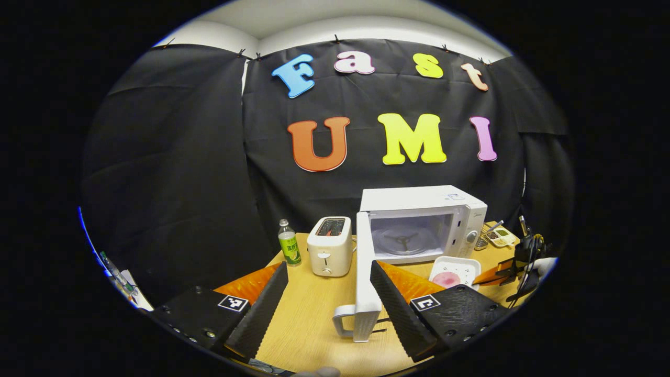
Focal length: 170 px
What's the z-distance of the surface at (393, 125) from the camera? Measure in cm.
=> Approximately 72.0 centimetres.
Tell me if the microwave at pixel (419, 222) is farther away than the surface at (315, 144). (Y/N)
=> N
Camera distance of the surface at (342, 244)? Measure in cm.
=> The camera is 43.8 centimetres from the surface at (342, 244).
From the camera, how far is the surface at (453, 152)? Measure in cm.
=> Depth: 69.3 centimetres.
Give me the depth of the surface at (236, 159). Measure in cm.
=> About 70.0 centimetres from the camera.
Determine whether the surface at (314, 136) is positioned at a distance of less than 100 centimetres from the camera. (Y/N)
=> Y
